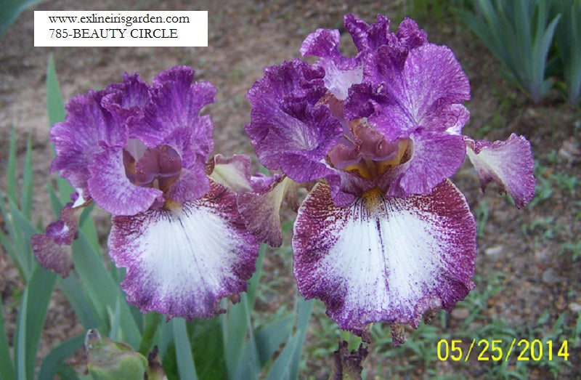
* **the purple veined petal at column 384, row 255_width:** 9 cm.
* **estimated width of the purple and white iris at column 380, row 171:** 13 cm.
